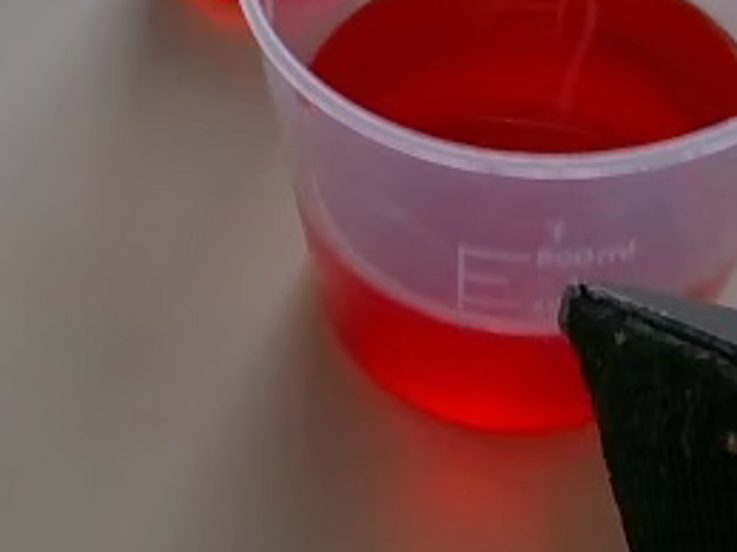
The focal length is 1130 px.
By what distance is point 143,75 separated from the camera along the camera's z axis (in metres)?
0.29

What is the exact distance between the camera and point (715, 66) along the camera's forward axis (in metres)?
0.22

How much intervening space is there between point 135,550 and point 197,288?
0.06 meters

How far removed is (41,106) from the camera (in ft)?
0.93

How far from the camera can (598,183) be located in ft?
0.50

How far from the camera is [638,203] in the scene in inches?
6.33

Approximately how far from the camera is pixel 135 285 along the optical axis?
0.845 feet

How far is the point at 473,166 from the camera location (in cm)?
15.3

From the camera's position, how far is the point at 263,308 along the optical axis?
254 millimetres

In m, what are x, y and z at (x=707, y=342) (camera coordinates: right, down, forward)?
(0.023, 0.005, 0.084)

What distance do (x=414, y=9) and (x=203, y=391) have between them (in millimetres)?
92

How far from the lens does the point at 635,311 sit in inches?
3.69

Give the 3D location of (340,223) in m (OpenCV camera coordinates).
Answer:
(-0.005, -0.009, 0.195)

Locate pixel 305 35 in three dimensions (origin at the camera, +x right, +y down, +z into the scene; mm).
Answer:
(-12, -47, 219)

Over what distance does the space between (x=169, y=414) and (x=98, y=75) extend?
9.8 cm
